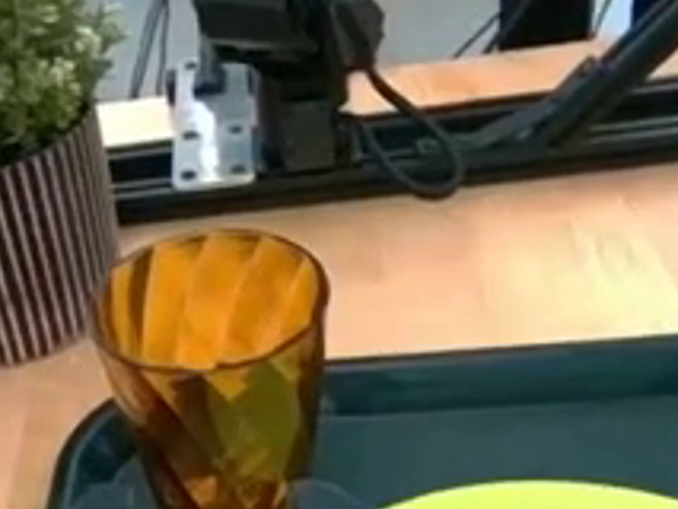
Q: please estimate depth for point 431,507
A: Roughly 411mm from the viewpoint.
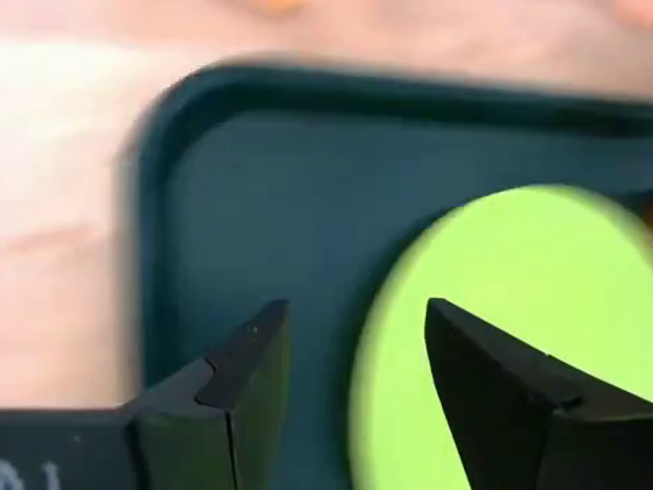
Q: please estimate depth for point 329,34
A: Roughly 266mm from the viewpoint.
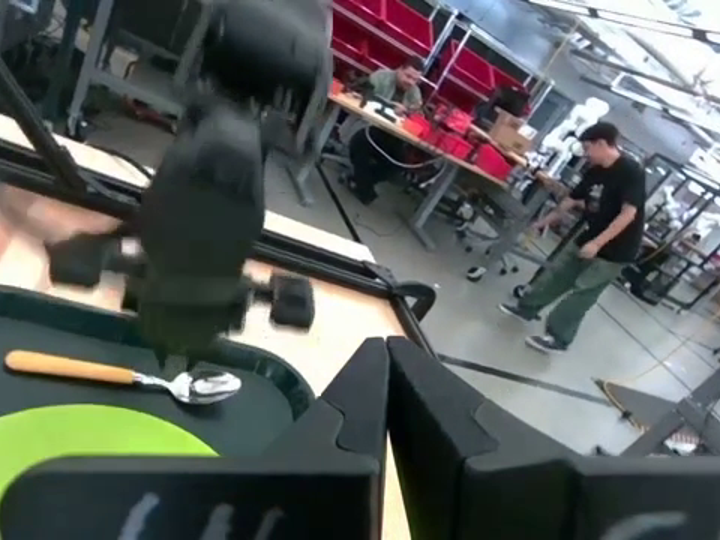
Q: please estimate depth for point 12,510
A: Roughly 35mm from the viewpoint.
